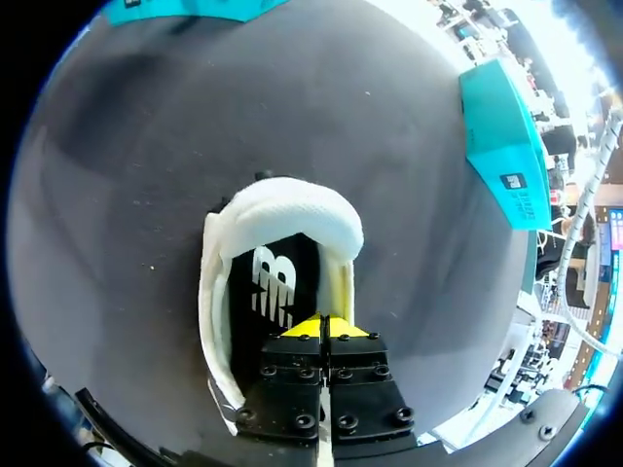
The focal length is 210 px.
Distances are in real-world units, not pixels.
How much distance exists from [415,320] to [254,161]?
26.6cm

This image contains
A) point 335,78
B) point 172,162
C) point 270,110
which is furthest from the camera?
point 335,78

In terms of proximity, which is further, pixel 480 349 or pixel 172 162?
pixel 480 349

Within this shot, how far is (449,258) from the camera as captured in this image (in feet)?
0.867

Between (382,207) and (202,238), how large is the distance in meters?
0.176

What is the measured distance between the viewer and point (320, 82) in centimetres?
17.9

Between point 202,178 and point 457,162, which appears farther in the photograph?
point 457,162

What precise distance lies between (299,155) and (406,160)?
0.135 metres

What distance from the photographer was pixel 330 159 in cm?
18.7

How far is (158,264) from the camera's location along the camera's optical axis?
0.129 m

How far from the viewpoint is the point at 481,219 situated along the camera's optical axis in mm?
309

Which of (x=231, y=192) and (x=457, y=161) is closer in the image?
(x=231, y=192)

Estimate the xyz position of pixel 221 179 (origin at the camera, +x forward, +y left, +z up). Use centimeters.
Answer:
(15.0, 8.6, 5.0)

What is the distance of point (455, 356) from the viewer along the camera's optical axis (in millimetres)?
305

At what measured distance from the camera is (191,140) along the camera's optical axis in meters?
0.136

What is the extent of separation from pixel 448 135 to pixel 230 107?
0.321 metres

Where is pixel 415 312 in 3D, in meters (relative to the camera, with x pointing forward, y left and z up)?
(0.239, -0.118, -0.097)

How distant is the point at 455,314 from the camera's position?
28.4cm

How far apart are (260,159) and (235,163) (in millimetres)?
23

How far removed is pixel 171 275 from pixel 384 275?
209mm

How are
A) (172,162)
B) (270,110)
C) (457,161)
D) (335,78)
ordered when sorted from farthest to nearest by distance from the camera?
1. (457,161)
2. (335,78)
3. (270,110)
4. (172,162)

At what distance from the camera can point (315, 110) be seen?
7.04 inches

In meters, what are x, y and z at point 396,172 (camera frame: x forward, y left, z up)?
(0.219, -0.082, 0.077)
